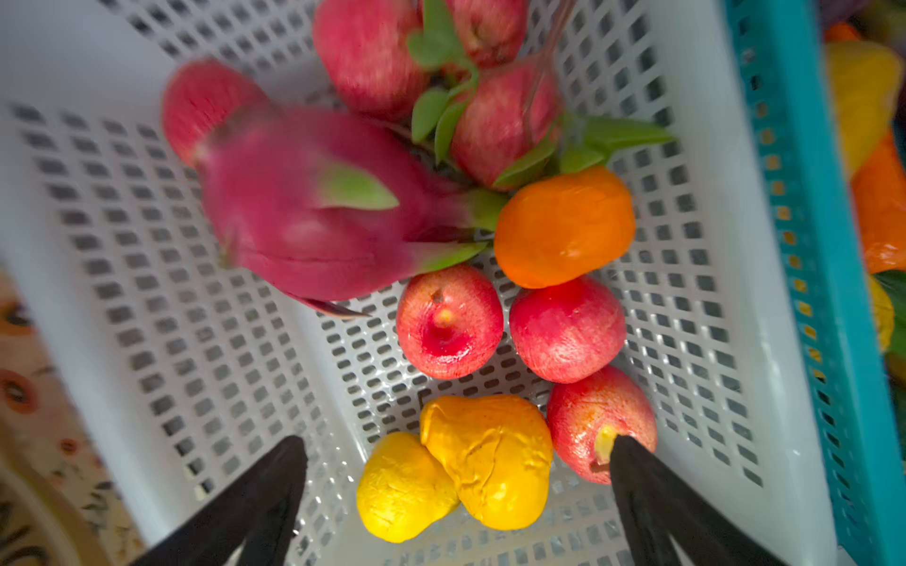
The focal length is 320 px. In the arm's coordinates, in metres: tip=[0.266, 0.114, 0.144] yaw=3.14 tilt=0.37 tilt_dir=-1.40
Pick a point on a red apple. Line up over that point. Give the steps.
Red apple: at (448, 313)
Going straight down, the gripper lands at: (462, 360)
Offset right in the image: about -0.008 m
Offset up in the image: about 0.023 m
Image right, in the arm's axes = (cos(yaw), sin(yaw)) = (cos(3.14), sin(3.14)) = (-1.000, 0.002)
Image up, in the arm's axes = (-sin(yaw), cos(yaw)) = (-0.002, -1.000)
Move = offset right * image right + offset up * image up = -0.008 * (-1.000, 0.002) + 0.023 * (-0.002, -1.000) = (0.008, -0.023) m
New position = tip + move = (0.266, 0.114) + (0.008, -0.023) = (0.274, 0.091) m
Distance to move = sqrt(0.008^2 + (-0.023)^2) = 0.024 m
Lined up to begin with (within 0.02 m)? 0.024 >= 0.02, so no
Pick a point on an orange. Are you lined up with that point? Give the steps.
Orange: at (567, 220)
Going straight down, the gripper lands at: (462, 360)
Offset right in the image: about 0.042 m
Offset up in the image: about 0.065 m
Image right, in the arm's axes = (cos(yaw), sin(yaw)) = (cos(3.14), sin(3.14)) = (-1.000, 0.002)
Image up, in the arm's axes = (-sin(yaw), cos(yaw)) = (-0.002, -1.000)
Move = offset right * image right + offset up * image up = 0.042 * (-1.000, 0.002) + 0.065 * (-0.002, -1.000) = (-0.042, -0.065) m
New position = tip + move = (0.266, 0.114) + (-0.042, -0.065) = (0.224, 0.049) m
Distance to move = sqrt((-0.042)^2 + (-0.065)^2) = 0.077 m
Lined up (within 0.02 m)? 0.077 >= 0.02, so no
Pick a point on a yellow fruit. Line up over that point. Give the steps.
Yellow fruit: at (407, 494)
Going straight down, the gripper lands at: (462, 360)
Offset right in the image: about -0.033 m
Offset up in the image: about -0.079 m
Image right, in the arm's axes = (cos(yaw), sin(yaw)) = (cos(3.14), sin(3.14)) = (-1.000, 0.002)
Image up, in the arm's axes = (-sin(yaw), cos(yaw)) = (-0.002, -1.000)
Move = offset right * image right + offset up * image up = -0.033 * (-1.000, 0.002) + (-0.079) * (-0.002, -1.000) = (0.033, 0.079) m
New position = tip + move = (0.266, 0.114) + (0.033, 0.079) = (0.299, 0.193) m
Distance to move = sqrt(0.033^2 + 0.079^2) = 0.086 m
Lined up to begin with (within 0.02 m)? 0.086 >= 0.02, so no
